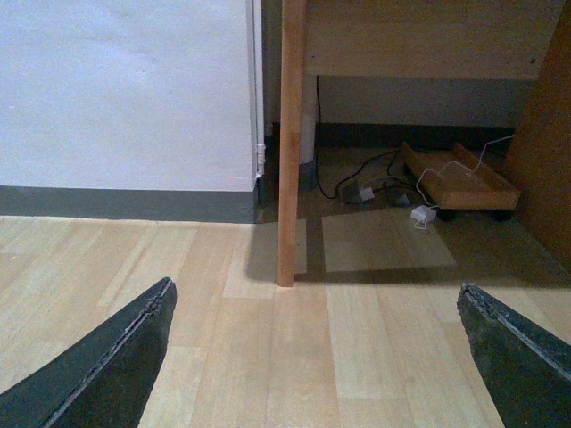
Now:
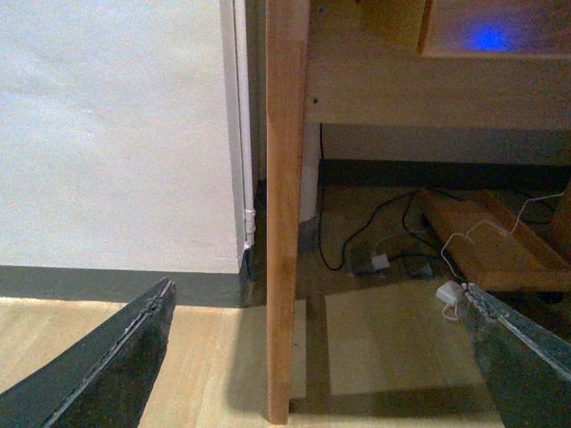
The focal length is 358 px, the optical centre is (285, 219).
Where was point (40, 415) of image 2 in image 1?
on the gripper
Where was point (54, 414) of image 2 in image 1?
on the gripper
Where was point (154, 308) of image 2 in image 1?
on the gripper
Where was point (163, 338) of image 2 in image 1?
on the gripper
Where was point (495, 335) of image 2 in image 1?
on the gripper
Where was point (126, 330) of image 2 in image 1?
on the gripper
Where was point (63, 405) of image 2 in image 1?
on the gripper
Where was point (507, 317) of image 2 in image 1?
on the gripper
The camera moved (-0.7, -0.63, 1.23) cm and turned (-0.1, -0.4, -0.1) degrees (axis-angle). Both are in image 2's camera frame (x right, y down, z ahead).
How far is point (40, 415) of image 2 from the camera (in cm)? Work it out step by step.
Match in image 1: it moves with the camera, so can't triangulate
Depth ≈ 5.7 cm
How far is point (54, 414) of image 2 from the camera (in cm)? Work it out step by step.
Match in image 1: it moves with the camera, so can't triangulate
Depth ≈ 5.7 cm
